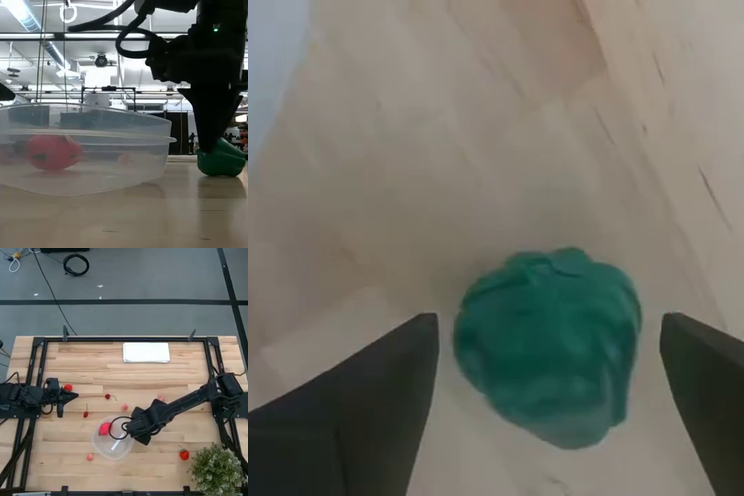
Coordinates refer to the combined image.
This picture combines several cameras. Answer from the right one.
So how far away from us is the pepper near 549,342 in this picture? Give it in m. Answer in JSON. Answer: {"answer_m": 0.10}
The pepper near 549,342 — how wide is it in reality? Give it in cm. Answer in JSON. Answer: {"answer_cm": 4}
